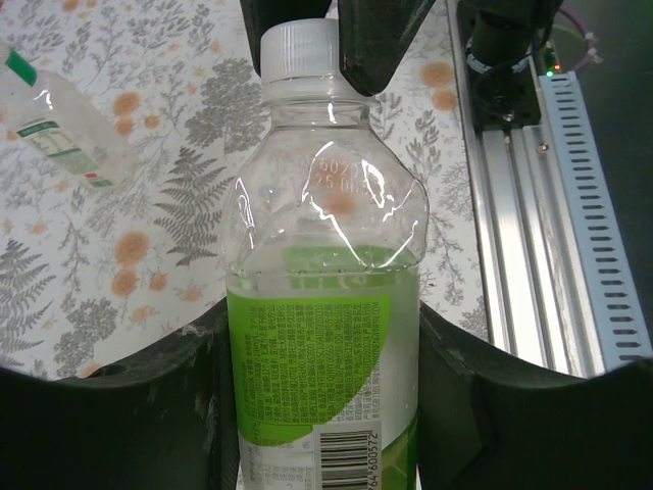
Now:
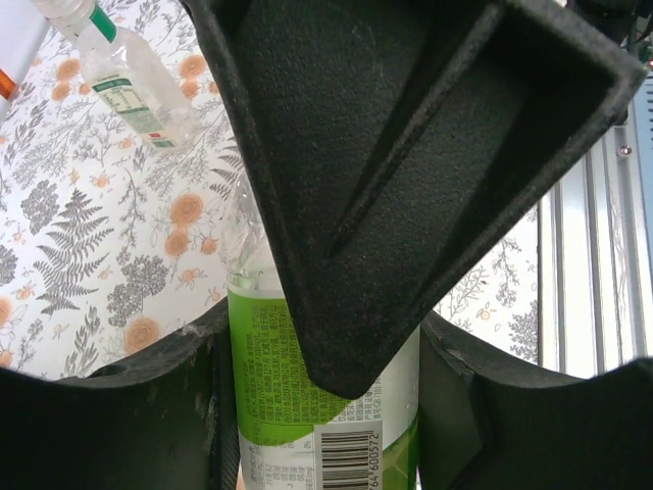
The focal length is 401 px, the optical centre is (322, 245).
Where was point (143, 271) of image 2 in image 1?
[90, 315]
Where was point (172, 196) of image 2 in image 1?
[116, 235]
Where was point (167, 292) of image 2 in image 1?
[118, 334]
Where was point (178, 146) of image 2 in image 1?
[117, 184]
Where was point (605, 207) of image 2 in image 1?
[533, 202]
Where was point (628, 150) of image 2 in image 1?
[545, 146]
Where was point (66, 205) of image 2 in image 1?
[2, 257]
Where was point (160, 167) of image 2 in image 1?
[101, 207]
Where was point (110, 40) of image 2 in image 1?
[31, 84]
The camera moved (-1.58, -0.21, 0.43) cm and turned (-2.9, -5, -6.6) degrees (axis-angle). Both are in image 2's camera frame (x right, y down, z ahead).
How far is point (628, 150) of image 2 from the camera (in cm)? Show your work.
Match in image 1: (545, 146)
Lens distortion: small
Without the rotation = (545, 146) rotated by (2.9, 5, 6.6) degrees = (609, 148)
Disparity in x = 609 - 628 = -19 px
Pixels from centre = 609 - 322 = 287 px
Depth = (focal length × move right - pixels from centre × move ahead) / disparity = (401 × (-1.58) - 287 × 0.43) / (-19) = (-633.58 - 123.41) / (-19) = -756.99 / (-19) = 39.8 cm
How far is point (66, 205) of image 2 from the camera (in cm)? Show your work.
Match in image 1: (2, 257)
Lens distortion: small
Without the rotation = (2, 257) rotated by (2.9, 5, 6.6) degrees = (57, 204)
Disparity in x = 57 - 66 = -9 px, too small to triangulate
Depth ≈ 49.2 cm
